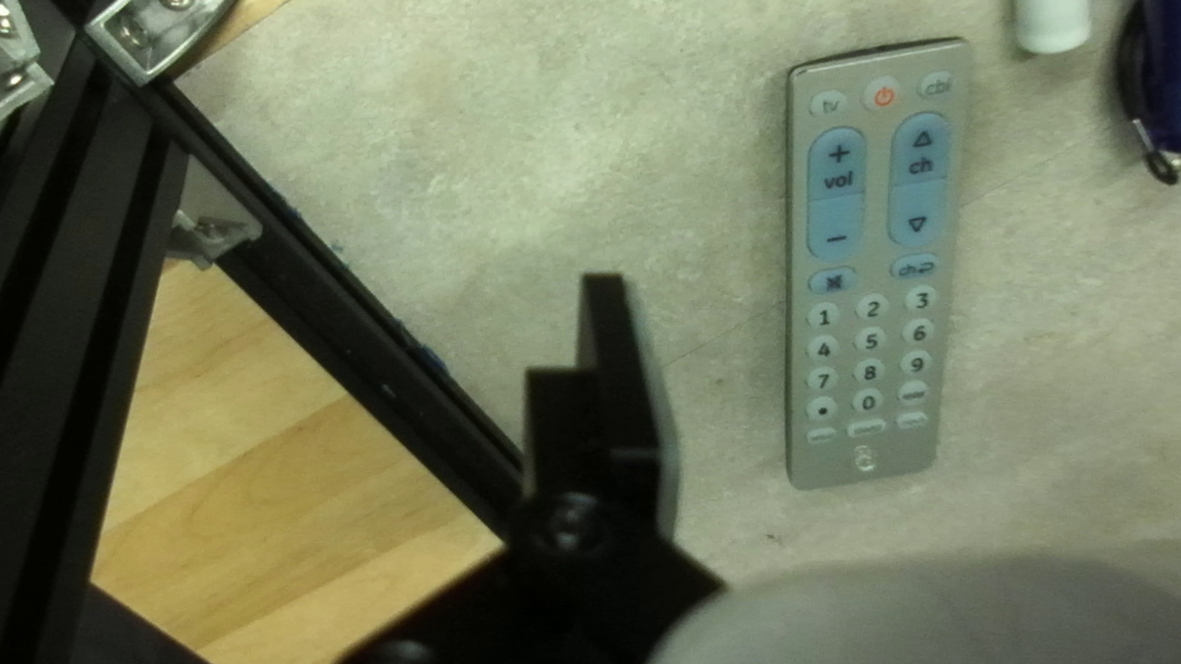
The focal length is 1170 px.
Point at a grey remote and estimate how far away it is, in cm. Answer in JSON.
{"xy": [876, 265], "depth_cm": 33.6}
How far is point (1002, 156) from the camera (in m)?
0.347
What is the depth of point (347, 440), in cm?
39.0
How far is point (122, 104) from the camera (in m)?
0.280
